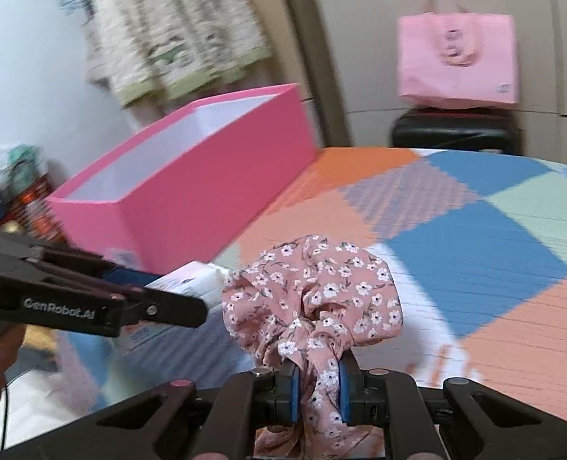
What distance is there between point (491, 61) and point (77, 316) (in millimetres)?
976

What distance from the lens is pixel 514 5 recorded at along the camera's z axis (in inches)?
27.74

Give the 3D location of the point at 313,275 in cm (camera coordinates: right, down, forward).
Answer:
(1.2, 1.9, 14.8)

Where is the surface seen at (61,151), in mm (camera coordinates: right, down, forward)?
(-972, -369, 1356)

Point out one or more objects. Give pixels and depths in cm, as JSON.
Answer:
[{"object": "bunched pink flowery cloth", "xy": [313, 294], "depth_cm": 14.0}]

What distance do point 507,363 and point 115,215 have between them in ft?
0.982

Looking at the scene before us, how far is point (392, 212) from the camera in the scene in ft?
1.122

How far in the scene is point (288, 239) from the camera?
35.2 cm

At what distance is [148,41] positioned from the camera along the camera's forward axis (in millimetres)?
945

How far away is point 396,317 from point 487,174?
30.3cm

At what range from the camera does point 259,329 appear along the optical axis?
139mm

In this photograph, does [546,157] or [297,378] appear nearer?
[297,378]

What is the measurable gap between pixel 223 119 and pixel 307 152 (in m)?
0.154

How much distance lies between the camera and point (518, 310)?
203mm

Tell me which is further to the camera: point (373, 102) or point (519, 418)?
point (373, 102)

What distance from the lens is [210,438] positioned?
6.1cm

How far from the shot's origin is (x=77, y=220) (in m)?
0.331

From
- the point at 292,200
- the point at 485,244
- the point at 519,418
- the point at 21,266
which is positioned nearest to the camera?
the point at 519,418
